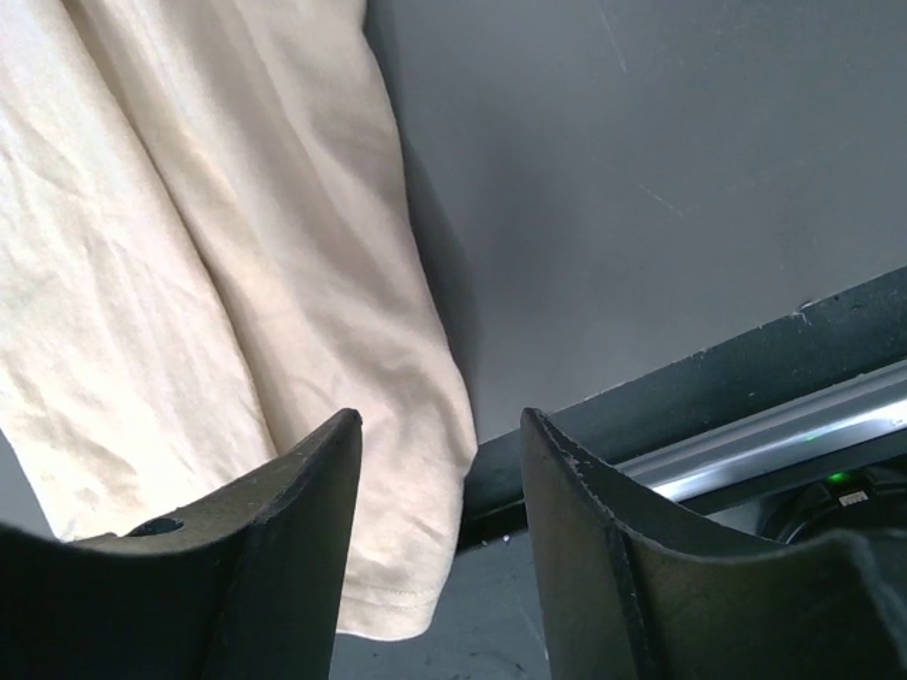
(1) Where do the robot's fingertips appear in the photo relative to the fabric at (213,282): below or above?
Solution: Below.
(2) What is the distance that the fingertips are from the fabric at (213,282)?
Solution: Approximately 0.104 m.
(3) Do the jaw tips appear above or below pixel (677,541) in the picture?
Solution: Above.
